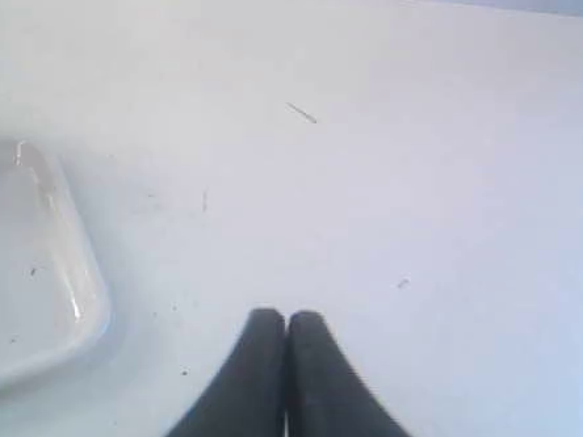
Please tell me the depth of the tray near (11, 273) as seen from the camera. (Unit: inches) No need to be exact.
14 inches

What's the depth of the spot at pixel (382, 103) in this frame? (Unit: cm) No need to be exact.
49 centimeters

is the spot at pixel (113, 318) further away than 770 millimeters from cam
Nope

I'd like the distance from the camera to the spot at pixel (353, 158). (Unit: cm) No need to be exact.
43 centimeters

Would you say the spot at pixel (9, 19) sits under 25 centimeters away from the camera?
Nope

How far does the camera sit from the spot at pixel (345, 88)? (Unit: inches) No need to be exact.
20 inches

